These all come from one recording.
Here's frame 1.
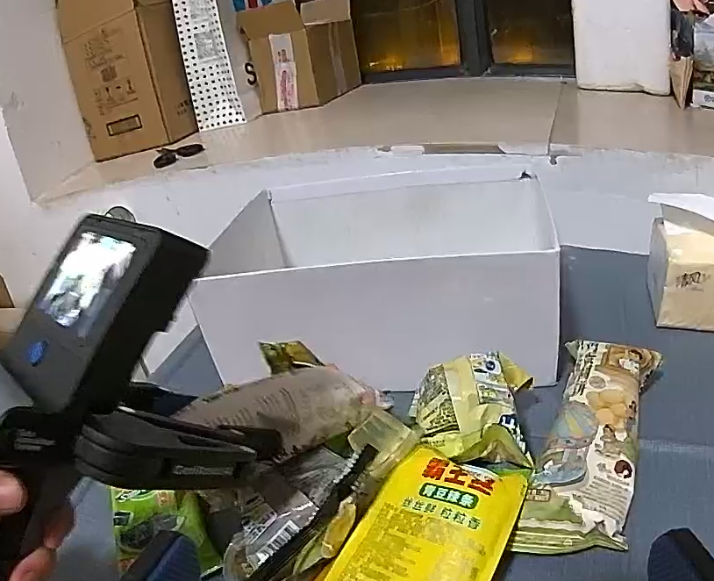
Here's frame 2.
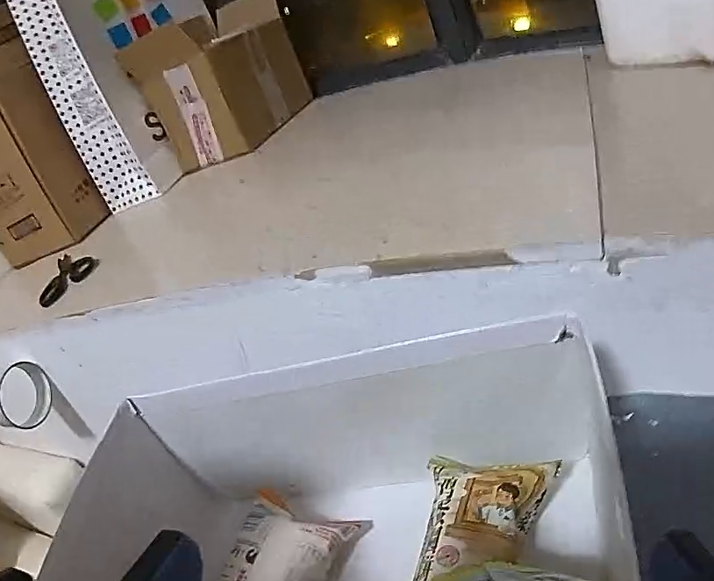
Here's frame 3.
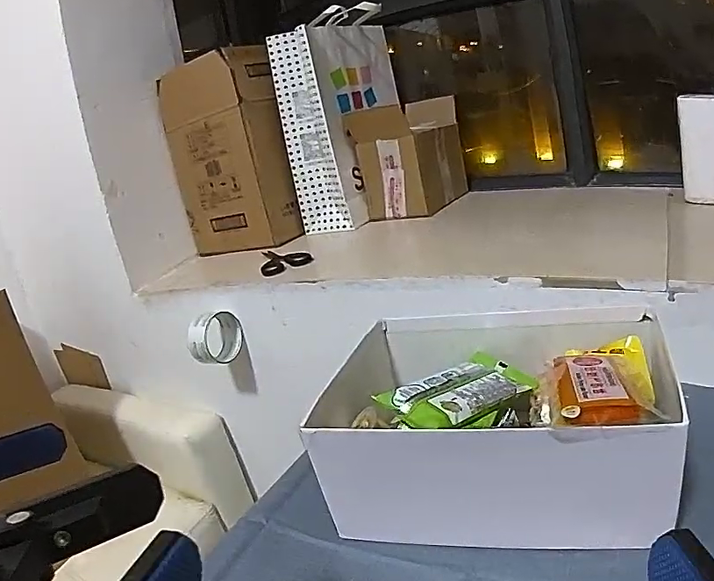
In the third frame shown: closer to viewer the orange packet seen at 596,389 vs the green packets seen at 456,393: The orange packet
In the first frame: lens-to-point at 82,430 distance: 18.1 centimeters
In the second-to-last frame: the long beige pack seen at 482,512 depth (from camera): 24.4 centimeters
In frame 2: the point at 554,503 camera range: 27.6 centimeters
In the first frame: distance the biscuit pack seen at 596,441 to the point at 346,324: 19.9 centimeters
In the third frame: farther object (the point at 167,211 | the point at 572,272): The point at 167,211
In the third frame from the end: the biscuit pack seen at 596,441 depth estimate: 29.5 centimeters
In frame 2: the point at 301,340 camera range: 39.3 centimeters
